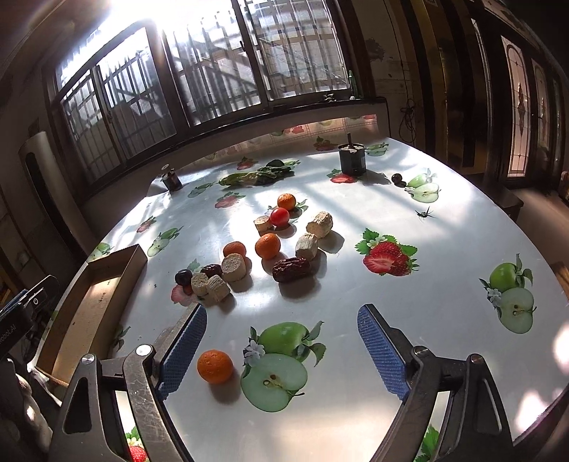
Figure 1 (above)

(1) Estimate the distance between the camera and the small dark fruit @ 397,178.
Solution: 364 millimeters
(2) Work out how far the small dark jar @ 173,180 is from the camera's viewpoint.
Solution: 706 millimeters
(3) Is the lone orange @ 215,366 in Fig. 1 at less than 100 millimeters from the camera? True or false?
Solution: False
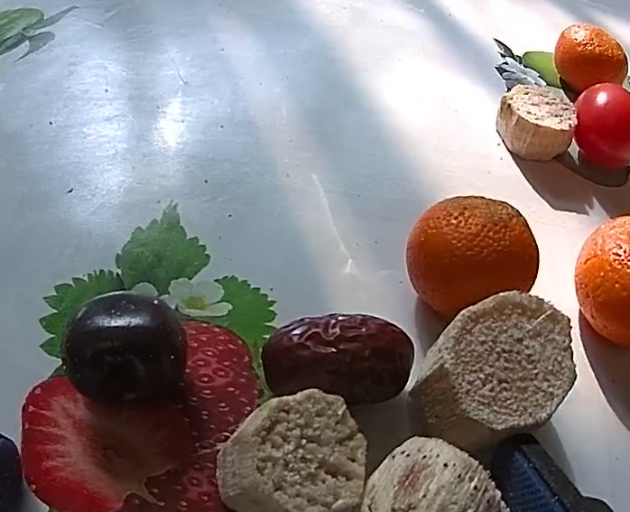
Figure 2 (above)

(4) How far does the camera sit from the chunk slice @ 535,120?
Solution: 166 millimeters
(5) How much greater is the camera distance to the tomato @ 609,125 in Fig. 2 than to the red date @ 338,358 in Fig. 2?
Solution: 58 millimeters
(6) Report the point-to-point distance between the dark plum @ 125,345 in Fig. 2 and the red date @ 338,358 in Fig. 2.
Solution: 42 millimeters
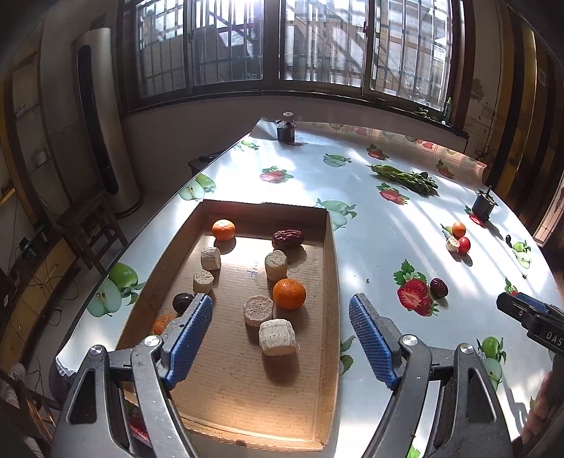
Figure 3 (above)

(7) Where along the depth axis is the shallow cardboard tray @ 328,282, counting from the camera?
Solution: 247 millimeters
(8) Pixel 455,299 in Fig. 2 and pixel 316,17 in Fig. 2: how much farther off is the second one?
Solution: 102 millimeters
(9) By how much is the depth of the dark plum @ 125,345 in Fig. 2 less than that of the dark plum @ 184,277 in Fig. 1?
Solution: 177 millimeters
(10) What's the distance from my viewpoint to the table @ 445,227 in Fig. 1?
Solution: 246 millimeters
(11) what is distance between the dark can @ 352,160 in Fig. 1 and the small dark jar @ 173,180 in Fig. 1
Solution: 621 millimeters
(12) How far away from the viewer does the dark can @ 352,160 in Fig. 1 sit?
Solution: 419 millimeters
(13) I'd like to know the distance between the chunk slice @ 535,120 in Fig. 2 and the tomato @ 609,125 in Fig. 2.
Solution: 28 millimeters
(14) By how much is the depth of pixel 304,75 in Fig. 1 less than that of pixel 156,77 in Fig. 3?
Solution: 182 millimeters
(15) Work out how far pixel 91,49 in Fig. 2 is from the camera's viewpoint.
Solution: 203 millimeters
